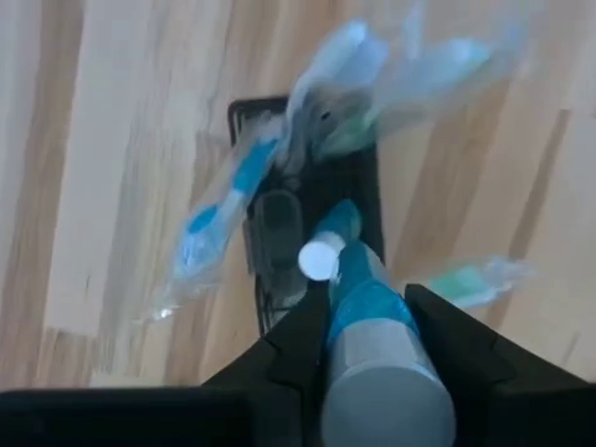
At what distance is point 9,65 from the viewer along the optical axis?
0.995 ft

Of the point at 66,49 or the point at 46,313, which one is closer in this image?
the point at 66,49

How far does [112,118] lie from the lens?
1.009ft

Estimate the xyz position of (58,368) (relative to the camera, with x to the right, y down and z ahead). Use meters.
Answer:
(-0.199, 0.121, 0.351)

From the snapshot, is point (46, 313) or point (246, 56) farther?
point (46, 313)

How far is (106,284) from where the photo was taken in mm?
334

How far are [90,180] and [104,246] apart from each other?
5.2 centimetres

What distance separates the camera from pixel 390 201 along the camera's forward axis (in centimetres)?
31.0

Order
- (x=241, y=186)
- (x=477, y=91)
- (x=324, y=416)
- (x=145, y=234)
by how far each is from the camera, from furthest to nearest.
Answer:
(x=145, y=234) > (x=477, y=91) > (x=241, y=186) > (x=324, y=416)

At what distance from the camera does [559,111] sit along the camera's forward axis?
289 mm

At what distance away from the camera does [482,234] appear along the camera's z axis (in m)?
0.31

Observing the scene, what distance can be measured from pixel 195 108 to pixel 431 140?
178 mm

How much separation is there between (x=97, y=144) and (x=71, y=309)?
13.6 centimetres

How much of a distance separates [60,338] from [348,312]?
0.34 meters

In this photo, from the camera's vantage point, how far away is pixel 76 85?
0.30 m

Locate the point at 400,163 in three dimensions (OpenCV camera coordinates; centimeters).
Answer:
(7.9, -4.6, 30.3)

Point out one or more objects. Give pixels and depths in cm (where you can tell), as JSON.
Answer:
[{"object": "toothbrushing station", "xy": [307, 211]}, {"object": "blue tube", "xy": [368, 335], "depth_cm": 7.2}]

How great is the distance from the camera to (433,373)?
6.4cm
